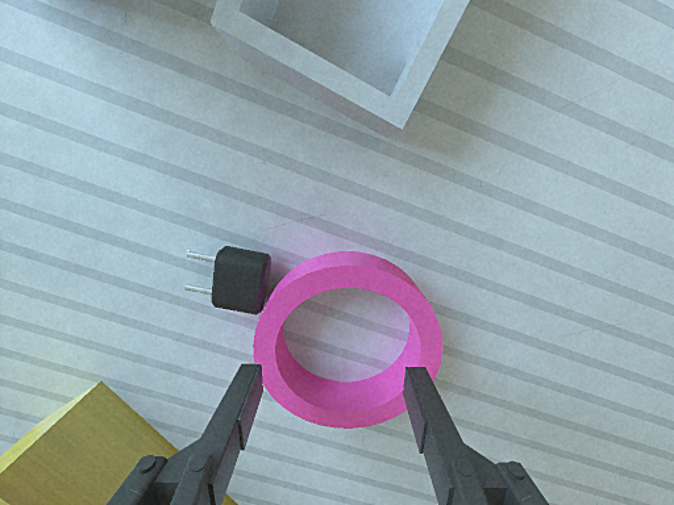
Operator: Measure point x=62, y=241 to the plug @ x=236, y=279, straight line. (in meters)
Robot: About 0.101 meters, straight-line.
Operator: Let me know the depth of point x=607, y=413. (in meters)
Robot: It's about 0.194 meters away.
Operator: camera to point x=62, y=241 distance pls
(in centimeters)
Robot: Looks like 15.8 centimeters.
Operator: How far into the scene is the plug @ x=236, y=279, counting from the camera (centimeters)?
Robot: Close to 14.7 centimeters.
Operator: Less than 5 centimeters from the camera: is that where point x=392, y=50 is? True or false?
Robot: False.
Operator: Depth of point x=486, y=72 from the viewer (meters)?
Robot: It's 0.136 meters away.
